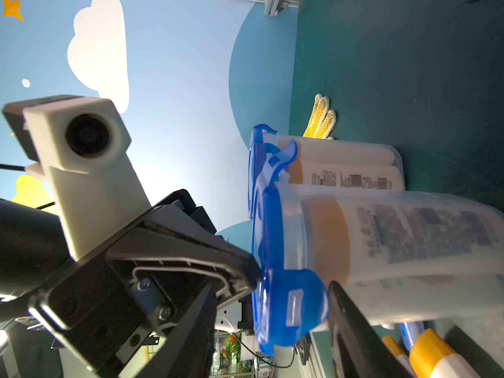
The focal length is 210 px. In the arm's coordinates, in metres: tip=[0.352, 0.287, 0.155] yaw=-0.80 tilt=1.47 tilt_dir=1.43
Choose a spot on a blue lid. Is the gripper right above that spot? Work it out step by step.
Blue lid: pixel (290, 298)
Where the gripper would land: (309, 298)
Gap right in the picture ≈ 0.001 m
Gap up in the picture ≈ 0.000 m
Picture right, in the arm's axes = (cos(yaw), sin(yaw)) = (cos(-0.80), sin(-0.80)) = (0.697, -0.717)
Picture up, in the arm's axes = (-sin(yaw), cos(yaw)) = (0.717, 0.697)
Move = gap right · picture right + gap up · picture up = 0.001 · (0.697, -0.717) + 0.000 · (0.717, 0.697) = (0.001, -0.001) m
New position = tip + move = (0.352, 0.287) + (0.001, -0.001) = (0.353, 0.286) m
Distance to move = √(0.001² + (-0.001)²) = 0.001 m
Lined up (within 0.02 m)? 0.001 < 0.02, so yes
